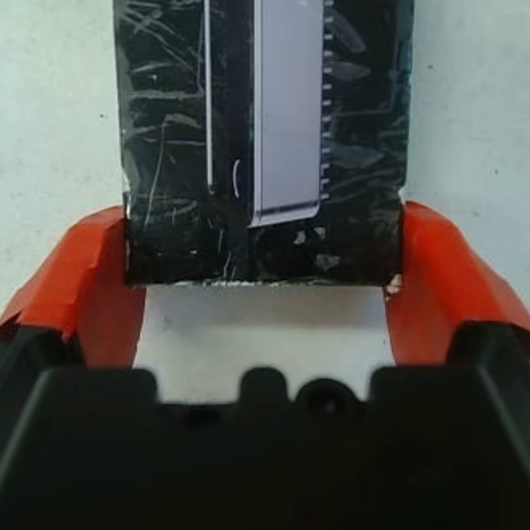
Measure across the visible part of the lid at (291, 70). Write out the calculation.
True span ≈ 5.8 cm
Opposite edges: (118, 70), (409, 70)
Span in the image = 409 − 118 = 291 px
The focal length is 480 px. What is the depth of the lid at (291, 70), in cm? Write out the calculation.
Depth = focal length × true span ÷ span in the image = 480 × 5.8 ÷ 291 = 9.6 cm
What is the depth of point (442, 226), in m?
0.100
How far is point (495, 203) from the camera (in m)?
0.128
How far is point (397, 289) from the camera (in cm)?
10.5
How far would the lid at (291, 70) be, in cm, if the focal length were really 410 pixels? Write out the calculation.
Depth = focal length × true span ÷ span in the image = 410 × 5.8 ÷ 291 = 8.2 cm
